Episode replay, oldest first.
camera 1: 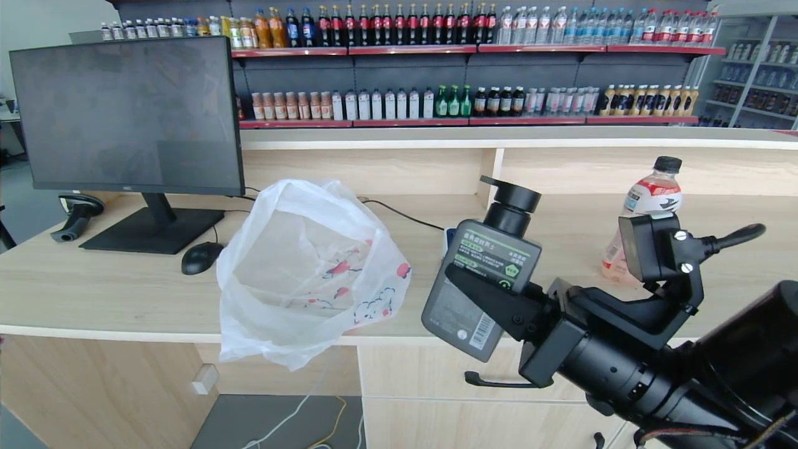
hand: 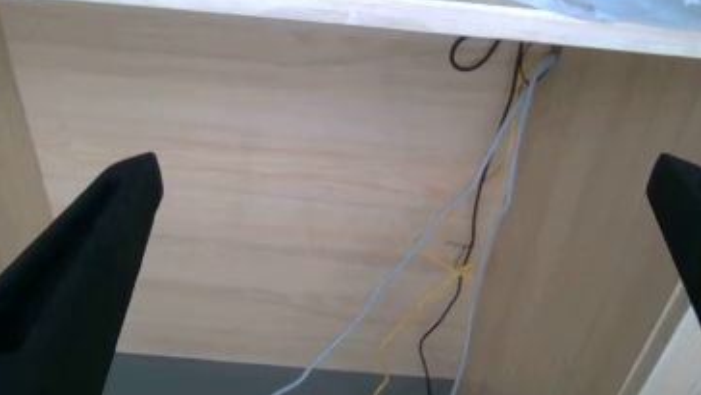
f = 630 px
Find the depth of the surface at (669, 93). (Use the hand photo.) The estimated depth of the surface at (669, 93) from the camera is 48.4 cm.
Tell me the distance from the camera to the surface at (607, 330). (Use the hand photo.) The surface at (607, 330) appears at a camera distance of 56.1 cm.
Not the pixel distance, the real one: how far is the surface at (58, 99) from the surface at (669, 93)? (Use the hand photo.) The 3D distance between the surface at (58, 99) and the surface at (669, 93) comes to 75.6 cm.
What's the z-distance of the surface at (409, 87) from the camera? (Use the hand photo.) From where the picture was taken, the surface at (409, 87) is about 81.9 cm away.
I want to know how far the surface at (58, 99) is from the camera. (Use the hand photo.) The image puts the surface at (58, 99) at a depth of 87.1 cm.
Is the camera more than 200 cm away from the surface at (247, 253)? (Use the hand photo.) Nope
